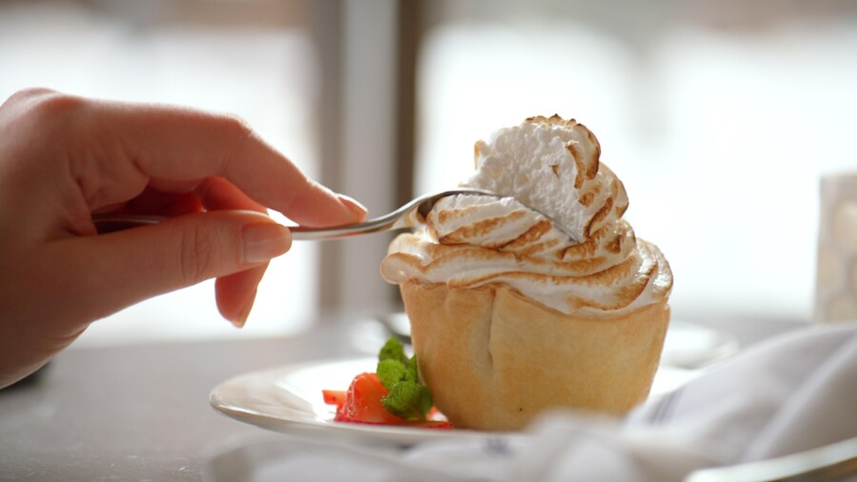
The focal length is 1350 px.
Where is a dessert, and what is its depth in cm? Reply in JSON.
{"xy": [532, 284], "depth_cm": 39.7}
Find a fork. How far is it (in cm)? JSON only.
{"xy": [321, 233], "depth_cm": 40.3}
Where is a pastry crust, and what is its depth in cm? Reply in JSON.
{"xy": [528, 355], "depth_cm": 40.3}
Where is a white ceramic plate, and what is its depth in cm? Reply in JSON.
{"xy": [316, 418], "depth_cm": 40.6}
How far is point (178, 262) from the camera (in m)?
0.396
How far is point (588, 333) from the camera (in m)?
0.399
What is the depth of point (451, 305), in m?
0.416
